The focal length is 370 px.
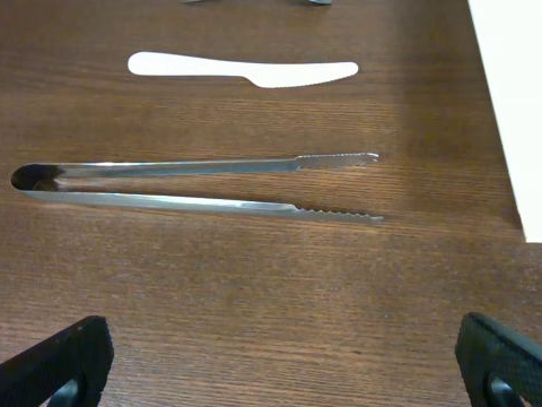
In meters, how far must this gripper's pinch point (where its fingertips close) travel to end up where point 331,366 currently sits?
0.096

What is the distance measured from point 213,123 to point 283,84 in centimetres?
5.8

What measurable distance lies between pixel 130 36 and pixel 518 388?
341mm

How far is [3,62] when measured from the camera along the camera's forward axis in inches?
12.49

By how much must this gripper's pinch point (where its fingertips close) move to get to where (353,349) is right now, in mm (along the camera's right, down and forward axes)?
(37, 38, 83)

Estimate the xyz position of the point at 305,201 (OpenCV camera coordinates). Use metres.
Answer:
(0.021, -0.001, 0.218)

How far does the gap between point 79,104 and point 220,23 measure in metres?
0.128

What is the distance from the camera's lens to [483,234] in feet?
0.635

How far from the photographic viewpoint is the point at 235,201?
224 millimetres

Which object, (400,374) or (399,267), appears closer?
(400,374)

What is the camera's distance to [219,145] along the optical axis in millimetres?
246

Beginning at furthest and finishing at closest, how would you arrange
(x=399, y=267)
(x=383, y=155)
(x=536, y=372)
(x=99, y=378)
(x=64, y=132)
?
(x=64, y=132) > (x=383, y=155) > (x=399, y=267) > (x=99, y=378) > (x=536, y=372)

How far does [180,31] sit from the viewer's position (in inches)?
12.00

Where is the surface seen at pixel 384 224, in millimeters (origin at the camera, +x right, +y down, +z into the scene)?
(64, 12, 204)

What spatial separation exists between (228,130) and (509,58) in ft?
0.567

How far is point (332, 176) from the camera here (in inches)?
8.78

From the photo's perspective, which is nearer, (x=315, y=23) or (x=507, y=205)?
(x=507, y=205)

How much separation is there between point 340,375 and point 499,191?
5.34 inches

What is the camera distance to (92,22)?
0.326 meters

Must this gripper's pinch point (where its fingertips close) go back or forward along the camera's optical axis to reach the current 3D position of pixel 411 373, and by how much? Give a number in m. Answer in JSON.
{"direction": "forward", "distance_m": 0.074}

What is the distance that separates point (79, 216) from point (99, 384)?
16.7cm

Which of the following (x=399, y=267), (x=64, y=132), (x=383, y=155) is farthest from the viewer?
(x=64, y=132)

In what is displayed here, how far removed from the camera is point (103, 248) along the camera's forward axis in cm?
22.3

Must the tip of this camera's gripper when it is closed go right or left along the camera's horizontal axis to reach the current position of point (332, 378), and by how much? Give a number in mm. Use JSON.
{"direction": "right", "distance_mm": 26}

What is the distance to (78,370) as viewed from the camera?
0.083m

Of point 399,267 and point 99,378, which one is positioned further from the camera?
point 399,267

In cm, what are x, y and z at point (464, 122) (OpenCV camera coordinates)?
(12.3, -5.1, 22.7)
